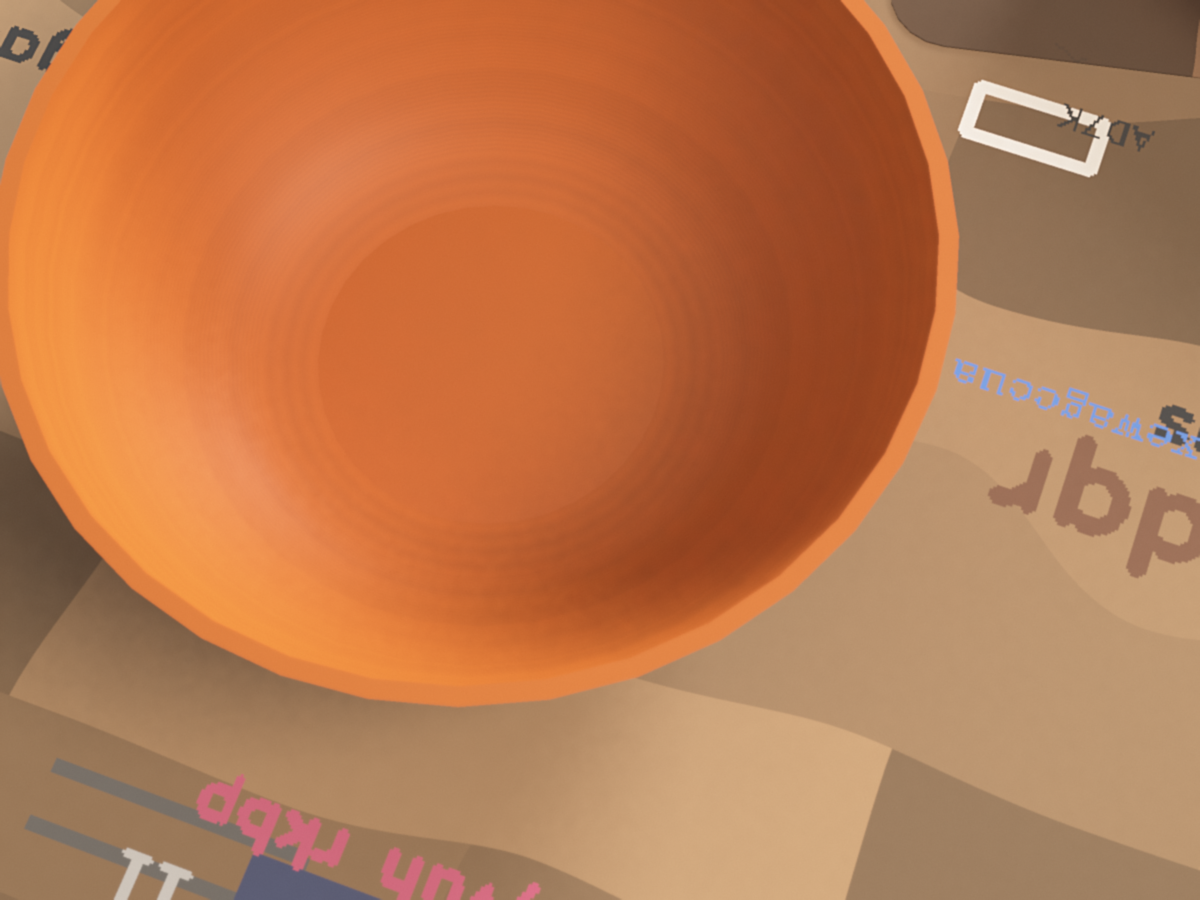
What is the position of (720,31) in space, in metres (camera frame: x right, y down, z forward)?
(0.020, -0.071, 0.391)

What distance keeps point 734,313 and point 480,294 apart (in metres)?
0.045

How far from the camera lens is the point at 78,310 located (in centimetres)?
37.0

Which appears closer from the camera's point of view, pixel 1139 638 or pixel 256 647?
pixel 256 647

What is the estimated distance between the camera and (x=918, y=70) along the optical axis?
42.3 centimetres

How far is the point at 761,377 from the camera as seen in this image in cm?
38.9

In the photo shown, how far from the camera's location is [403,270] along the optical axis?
405 mm

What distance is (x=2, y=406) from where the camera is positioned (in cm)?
40.1

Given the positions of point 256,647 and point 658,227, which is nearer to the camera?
point 256,647

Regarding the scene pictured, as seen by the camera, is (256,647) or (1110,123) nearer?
(256,647)

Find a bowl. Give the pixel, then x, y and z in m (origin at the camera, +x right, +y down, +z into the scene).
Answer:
[473,321], at (-0.022, -0.022, 0.401)

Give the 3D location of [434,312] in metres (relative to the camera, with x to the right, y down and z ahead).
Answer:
(-0.029, -0.024, 0.402)

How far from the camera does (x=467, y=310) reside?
1.319 feet

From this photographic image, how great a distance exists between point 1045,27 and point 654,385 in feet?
0.338

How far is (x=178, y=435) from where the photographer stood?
0.379m

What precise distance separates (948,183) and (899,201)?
0.013 m

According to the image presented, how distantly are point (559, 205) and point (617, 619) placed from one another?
0.275ft

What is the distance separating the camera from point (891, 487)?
0.394 metres
